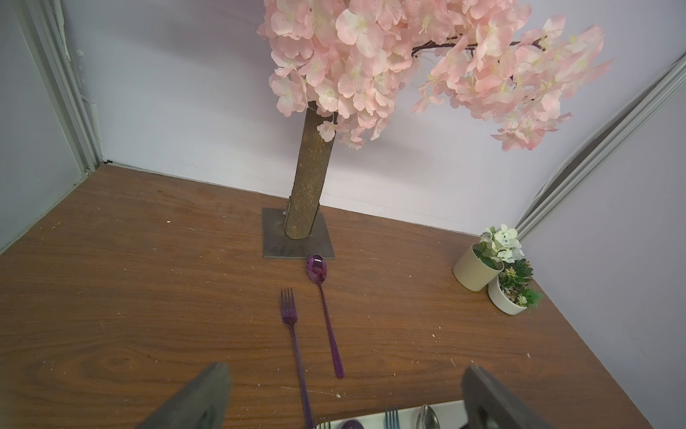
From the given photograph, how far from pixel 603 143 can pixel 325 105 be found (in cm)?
84.9

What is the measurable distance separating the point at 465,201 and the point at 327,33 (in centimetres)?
67.5

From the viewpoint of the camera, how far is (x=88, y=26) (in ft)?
1.33

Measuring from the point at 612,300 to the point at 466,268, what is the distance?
1.294ft

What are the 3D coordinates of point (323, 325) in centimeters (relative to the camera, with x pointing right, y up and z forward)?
(-3.4, -15.0, 41.8)

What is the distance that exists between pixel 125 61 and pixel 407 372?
721 millimetres

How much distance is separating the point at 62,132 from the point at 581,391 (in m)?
1.14

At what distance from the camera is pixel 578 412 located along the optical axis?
0.47 metres

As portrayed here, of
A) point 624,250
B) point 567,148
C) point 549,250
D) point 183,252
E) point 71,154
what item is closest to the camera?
point 183,252

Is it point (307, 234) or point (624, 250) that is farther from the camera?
point (624, 250)

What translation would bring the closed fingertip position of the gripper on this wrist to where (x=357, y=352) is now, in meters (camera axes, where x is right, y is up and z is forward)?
(0.023, -0.136, 0.309)

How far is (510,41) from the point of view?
0.23m

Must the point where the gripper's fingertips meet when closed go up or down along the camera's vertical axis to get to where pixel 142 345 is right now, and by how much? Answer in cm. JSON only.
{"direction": "down", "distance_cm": 8.6}

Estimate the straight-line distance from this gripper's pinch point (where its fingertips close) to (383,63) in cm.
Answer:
24.4

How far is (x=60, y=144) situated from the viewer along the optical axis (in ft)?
1.46

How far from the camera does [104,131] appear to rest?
504 mm

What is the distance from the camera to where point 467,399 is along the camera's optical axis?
0.286 ft

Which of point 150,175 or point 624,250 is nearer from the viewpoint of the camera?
point 150,175

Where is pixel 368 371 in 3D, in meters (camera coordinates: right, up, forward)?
(0.040, -0.208, 0.388)

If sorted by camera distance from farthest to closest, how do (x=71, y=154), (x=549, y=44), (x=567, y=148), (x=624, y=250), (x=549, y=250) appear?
1. (x=549, y=250)
2. (x=567, y=148)
3. (x=624, y=250)
4. (x=71, y=154)
5. (x=549, y=44)

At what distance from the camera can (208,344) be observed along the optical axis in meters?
0.34

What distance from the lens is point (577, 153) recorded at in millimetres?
726

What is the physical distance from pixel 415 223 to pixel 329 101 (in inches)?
22.65

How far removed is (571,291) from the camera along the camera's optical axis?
706mm

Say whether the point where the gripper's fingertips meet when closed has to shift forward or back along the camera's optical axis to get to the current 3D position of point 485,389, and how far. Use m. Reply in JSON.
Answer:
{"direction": "back", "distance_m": 0.018}

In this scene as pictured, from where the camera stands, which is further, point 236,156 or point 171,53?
point 236,156

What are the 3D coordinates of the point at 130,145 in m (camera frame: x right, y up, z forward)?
(-0.467, 0.181, 0.527)
